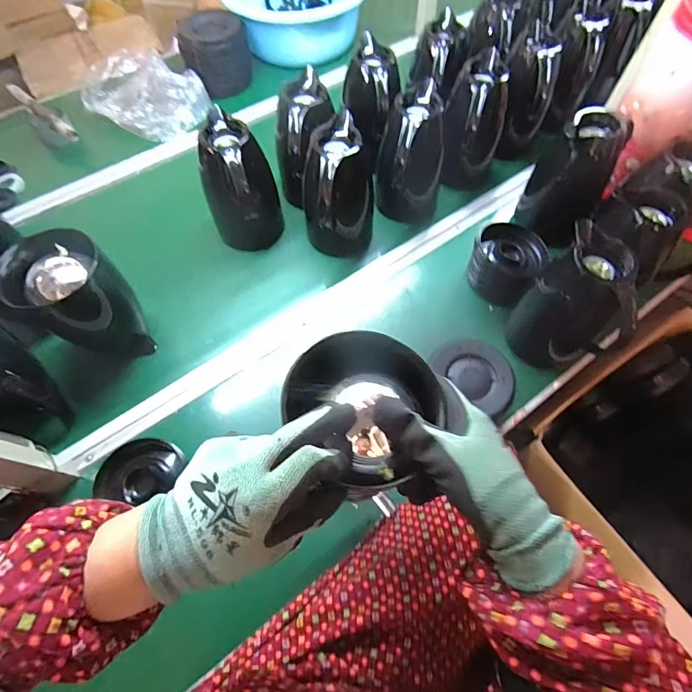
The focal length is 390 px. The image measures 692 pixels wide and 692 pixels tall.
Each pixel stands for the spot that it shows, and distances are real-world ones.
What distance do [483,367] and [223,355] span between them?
0.429m

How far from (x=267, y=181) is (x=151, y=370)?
1.262 ft

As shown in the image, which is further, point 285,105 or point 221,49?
point 221,49

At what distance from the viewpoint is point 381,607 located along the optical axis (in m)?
0.381

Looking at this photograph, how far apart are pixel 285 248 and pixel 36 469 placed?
0.524 metres

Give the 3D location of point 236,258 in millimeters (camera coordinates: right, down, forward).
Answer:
(-207, -165, 748)

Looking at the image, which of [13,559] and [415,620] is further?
[415,620]

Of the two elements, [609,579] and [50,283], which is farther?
[50,283]

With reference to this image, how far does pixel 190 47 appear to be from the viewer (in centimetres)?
92.9

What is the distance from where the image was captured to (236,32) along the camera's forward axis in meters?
0.940

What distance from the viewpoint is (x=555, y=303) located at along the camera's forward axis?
1.869 feet

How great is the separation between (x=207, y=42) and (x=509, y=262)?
0.852m

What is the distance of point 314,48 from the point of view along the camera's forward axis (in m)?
1.047

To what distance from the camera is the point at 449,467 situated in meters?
0.264

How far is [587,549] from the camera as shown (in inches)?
9.81

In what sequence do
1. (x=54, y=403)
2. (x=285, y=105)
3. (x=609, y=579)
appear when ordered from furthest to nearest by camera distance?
(x=285, y=105) > (x=54, y=403) > (x=609, y=579)

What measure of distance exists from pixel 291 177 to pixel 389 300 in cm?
28.8

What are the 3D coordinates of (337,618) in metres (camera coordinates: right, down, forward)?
(-0.008, 0.278, 0.387)

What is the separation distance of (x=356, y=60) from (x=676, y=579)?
101.8 centimetres

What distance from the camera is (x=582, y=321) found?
558 mm

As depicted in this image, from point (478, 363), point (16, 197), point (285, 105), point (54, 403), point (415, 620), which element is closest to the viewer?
point (415, 620)

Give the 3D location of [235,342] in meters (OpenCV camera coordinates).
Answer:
(-0.194, -0.005, 0.691)

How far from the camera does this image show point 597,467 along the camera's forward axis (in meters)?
0.741
